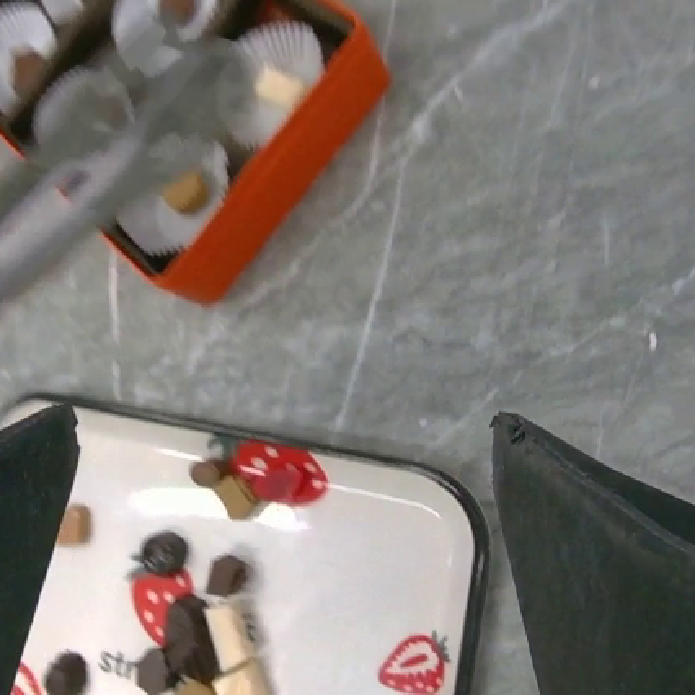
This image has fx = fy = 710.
[request] Taking the chocolate at (x=64, y=682) as the fixed target, in which direction, right or left, must the orange box at (x=284, y=167) travel within the frame?
[reply] left
[request] Measured directly from the gripper's fingertips, is the strawberry-printed tray at (x=366, y=552) at most 12 cm away? Yes or no?
[reply] No.
[request] Starting from the orange box at (x=284, y=167), which way in the image do you go to reach the chocolate at (x=64, y=682): up or down?
[reply] down
